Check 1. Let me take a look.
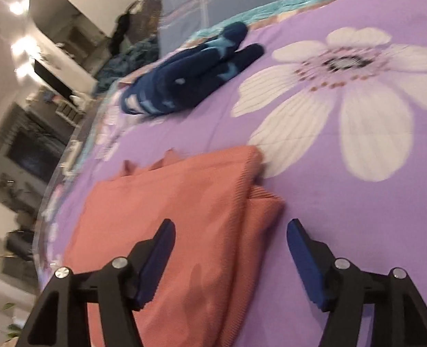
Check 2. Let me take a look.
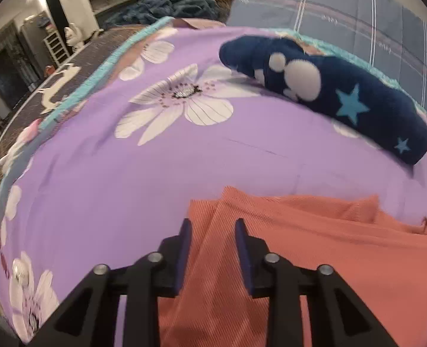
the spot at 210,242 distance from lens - 13 centimetres
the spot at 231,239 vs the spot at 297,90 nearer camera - the spot at 231,239
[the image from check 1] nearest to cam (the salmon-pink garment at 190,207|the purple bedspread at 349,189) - the purple bedspread
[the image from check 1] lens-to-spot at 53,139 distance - 373 centimetres
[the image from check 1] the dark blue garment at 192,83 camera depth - 28 centimetres
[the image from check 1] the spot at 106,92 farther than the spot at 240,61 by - 64 centimetres
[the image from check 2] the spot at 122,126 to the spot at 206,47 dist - 28 centimetres
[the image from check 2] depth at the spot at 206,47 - 37 centimetres
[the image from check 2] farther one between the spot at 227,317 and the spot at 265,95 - the spot at 265,95
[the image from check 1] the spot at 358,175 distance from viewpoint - 10 centimetres
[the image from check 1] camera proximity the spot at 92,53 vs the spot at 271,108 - the spot at 271,108
